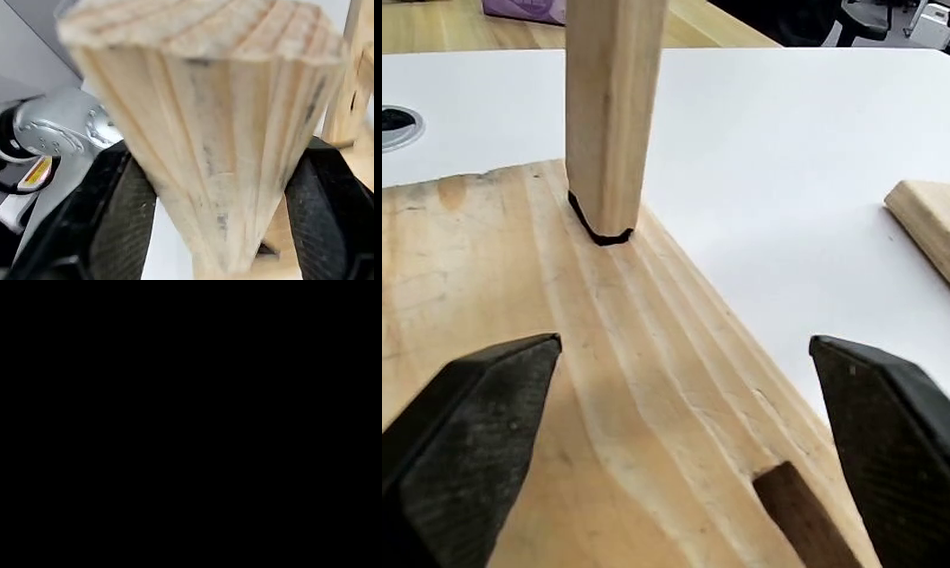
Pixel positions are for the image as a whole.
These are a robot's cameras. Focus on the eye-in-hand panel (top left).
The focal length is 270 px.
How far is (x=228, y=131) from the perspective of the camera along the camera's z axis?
0.059m

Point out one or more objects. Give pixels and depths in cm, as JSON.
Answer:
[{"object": "wooden leg", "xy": [202, 101], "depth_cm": 5.6}, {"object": "seat board", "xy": [214, 119], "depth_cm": 5.8}]

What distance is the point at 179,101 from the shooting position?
57 millimetres

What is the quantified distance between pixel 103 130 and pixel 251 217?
196 millimetres

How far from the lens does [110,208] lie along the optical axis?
6.2 cm

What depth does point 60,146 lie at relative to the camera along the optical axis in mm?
274

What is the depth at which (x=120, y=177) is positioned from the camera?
67 mm

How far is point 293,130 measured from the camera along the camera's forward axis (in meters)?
0.059

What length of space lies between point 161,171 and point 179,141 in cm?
1.4

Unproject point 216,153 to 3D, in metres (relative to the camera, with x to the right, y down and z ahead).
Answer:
(0.007, 0.003, 0.065)

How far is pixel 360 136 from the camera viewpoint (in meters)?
0.313

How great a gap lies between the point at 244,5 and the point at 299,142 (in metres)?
0.034

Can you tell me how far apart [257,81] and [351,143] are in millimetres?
309

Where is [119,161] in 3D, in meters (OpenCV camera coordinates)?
(-0.017, 0.005, 0.071)

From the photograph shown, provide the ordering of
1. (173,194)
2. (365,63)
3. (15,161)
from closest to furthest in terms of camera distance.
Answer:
(173,194) < (365,63) < (15,161)

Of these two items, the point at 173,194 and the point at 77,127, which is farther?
the point at 77,127

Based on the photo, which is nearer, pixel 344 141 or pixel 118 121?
pixel 118 121

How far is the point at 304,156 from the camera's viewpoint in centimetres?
7.0
